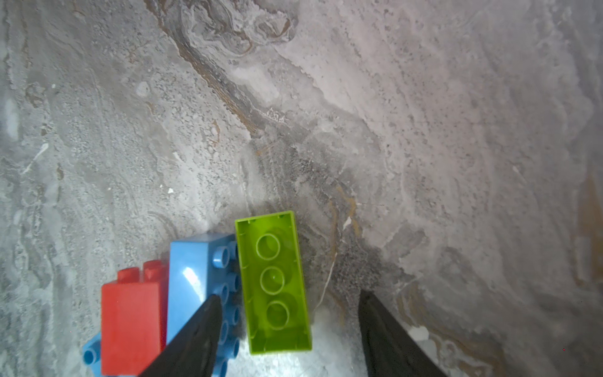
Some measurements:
Q1. Say how the jaws should travel, in their own frame, to arrive at the red brick at 131,310. Tell me briefly.
A1. Shift 0.073 m left, 0.008 m down and 0.003 m forward.

Q2. Move the end effector until it points at the blue brick at 195,270 — how far in each direction, sideways and vertical? Tell me briefly.
A2. Shift 0.041 m left and 0.010 m up.

Q3. How far should the end effector advance along its axis to be level with the lime green brick at 272,280? Tell me briefly.
A3. I'd say 0.016 m.

Q4. How much more must the gripper move forward for its fingers to be level with the blue brick at 195,270? Tell me briefly.
A4. The blue brick at 195,270 is 0.009 m ahead.

Q5. For alignment with the lime green brick at 272,280, what lateral step should the arm take? Tell me briefly.
A5. Estimate: 0.007 m left.

